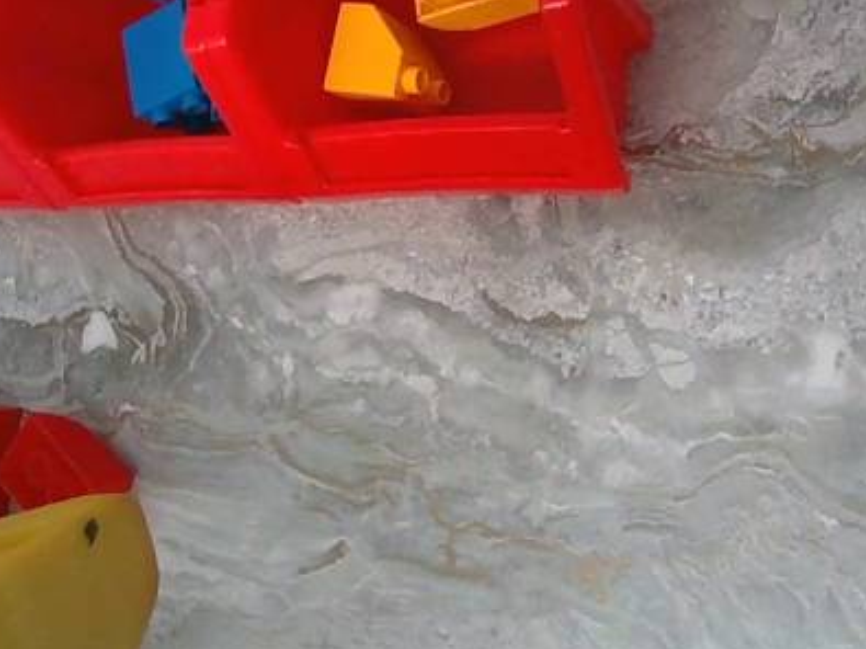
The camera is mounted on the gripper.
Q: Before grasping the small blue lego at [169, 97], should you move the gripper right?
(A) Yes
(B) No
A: B
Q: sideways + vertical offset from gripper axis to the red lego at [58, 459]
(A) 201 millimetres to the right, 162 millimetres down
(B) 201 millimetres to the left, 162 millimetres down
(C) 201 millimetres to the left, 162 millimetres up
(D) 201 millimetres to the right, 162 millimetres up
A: B
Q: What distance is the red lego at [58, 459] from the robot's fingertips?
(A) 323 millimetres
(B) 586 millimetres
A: A
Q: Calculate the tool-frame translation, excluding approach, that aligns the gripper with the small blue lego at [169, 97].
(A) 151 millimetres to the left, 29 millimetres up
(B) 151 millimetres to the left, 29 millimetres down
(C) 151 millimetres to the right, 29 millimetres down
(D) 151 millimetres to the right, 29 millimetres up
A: B
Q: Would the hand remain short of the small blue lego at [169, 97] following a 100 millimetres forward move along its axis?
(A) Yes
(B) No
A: A
